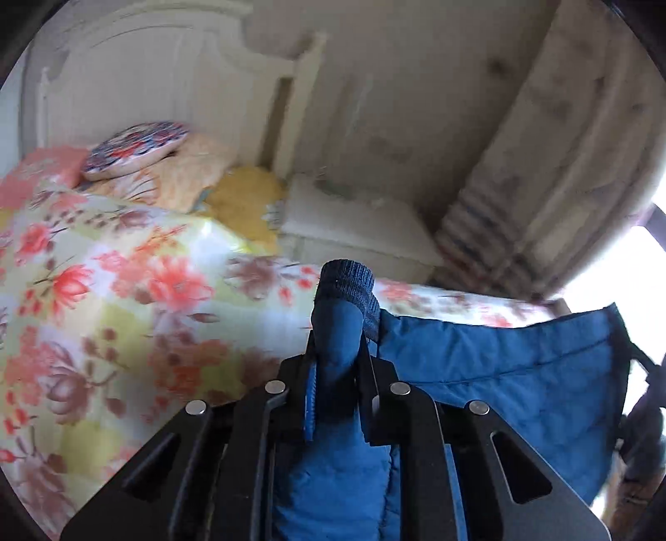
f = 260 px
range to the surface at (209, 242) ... 31.1 cm
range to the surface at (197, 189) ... 62.8 cm
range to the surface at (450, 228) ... 87.0 cm
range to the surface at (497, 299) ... 46.8 cm
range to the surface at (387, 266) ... 80.4 cm
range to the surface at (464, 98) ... 76.3 cm
